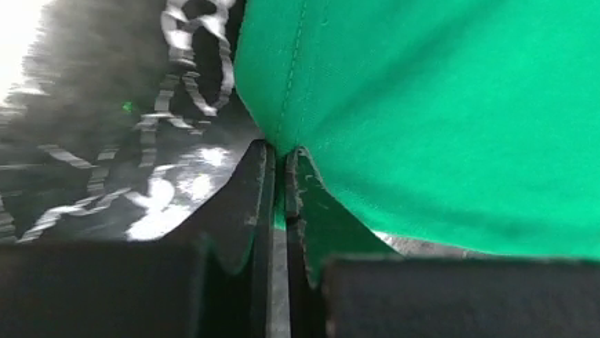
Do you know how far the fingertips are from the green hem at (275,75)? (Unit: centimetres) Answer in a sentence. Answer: I estimate 3.8 cm.
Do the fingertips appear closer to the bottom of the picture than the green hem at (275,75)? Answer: Yes.
